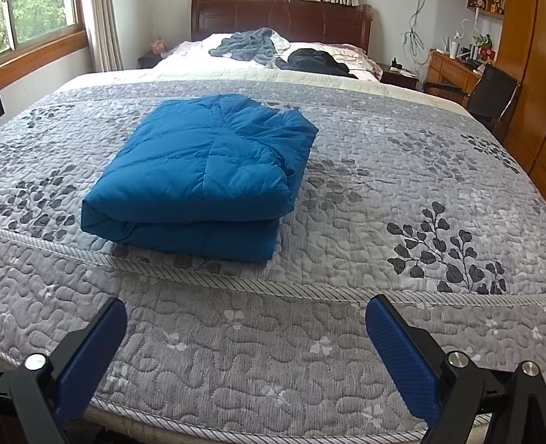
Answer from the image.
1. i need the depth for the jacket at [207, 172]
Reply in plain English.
The jacket at [207, 172] appears at a camera distance of 28.0 centimeters.
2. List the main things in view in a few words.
folded padded item, quilted bedspread, headboard, window, curtain, chair, gripper fingers
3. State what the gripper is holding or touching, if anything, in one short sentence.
The gripper isn't holding anything.
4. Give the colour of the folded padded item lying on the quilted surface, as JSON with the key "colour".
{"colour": "blue"}
